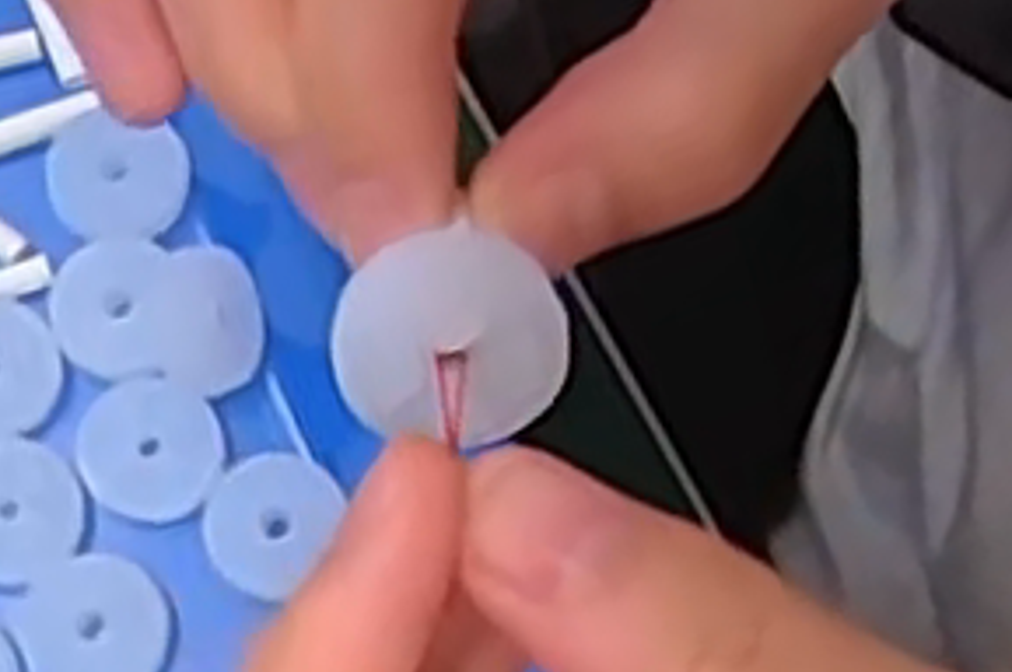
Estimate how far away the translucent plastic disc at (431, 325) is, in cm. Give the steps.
Edges: (330, 336), (570, 336)
True size ≈ 2.1 cm
Apparent size = 570 - 330 = 240 px
Focal length ≈ 2010 px
Depth = focal length * true size / apparent size = 2010 * 2.1 / 240 = 17.6 cm
